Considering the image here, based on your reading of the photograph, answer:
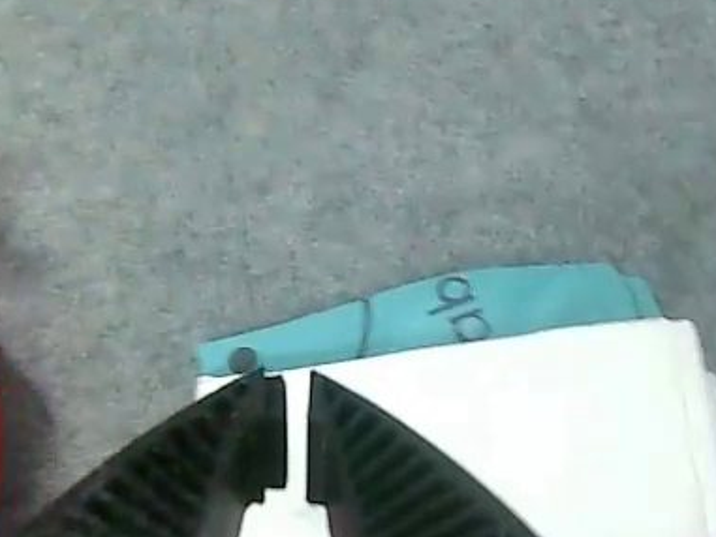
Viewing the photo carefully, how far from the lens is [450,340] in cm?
29.5

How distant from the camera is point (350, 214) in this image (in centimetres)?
33.2

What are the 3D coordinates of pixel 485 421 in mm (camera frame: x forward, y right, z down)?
(277, 41, 49)

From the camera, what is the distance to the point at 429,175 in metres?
0.338

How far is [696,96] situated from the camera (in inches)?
13.80

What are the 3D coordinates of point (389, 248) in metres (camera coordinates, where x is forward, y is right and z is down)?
(0.330, 0.012, -0.008)

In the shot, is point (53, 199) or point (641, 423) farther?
point (53, 199)

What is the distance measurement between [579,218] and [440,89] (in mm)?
76

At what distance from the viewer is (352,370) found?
28.4 cm

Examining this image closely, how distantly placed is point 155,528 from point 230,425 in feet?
0.081

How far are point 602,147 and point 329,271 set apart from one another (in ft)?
0.395

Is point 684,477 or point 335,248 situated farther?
point 335,248

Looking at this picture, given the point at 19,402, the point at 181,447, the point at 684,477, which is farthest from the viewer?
the point at 19,402

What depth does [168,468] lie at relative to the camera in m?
0.108

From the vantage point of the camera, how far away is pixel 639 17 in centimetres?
35.8

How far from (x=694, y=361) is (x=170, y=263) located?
0.617 feet

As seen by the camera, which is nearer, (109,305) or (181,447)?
(181,447)

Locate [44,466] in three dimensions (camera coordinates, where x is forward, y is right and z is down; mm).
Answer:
(304, -112, 71)

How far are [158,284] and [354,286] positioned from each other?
2.93 inches

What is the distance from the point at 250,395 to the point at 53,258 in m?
0.222

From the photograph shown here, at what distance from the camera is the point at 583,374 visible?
0.909 ft

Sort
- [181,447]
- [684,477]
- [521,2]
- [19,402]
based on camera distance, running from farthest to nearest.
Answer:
[521,2] > [19,402] > [684,477] > [181,447]

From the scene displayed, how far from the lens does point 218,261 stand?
1.069 ft
